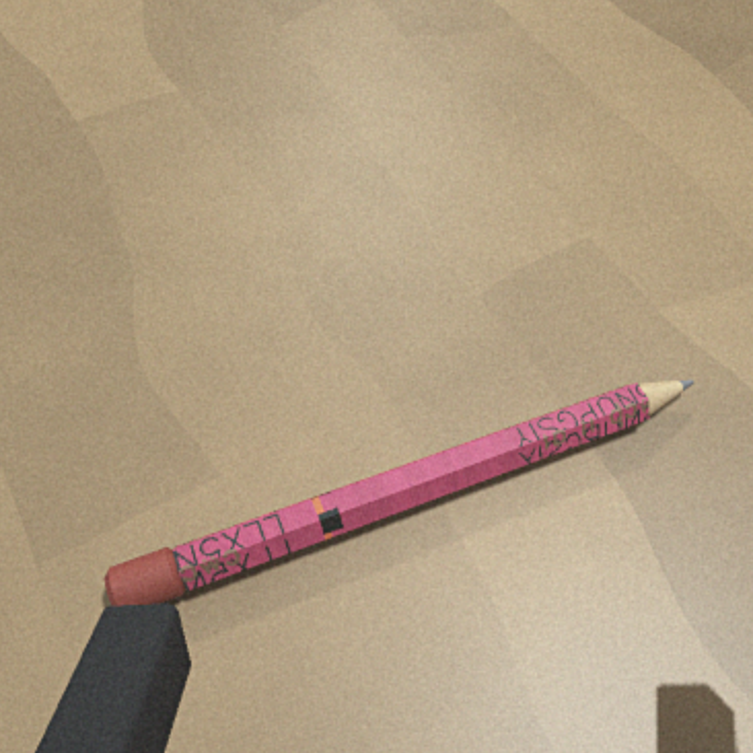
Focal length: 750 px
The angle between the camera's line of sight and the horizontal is 55°.
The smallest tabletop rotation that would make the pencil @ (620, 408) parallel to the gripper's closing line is 21°.
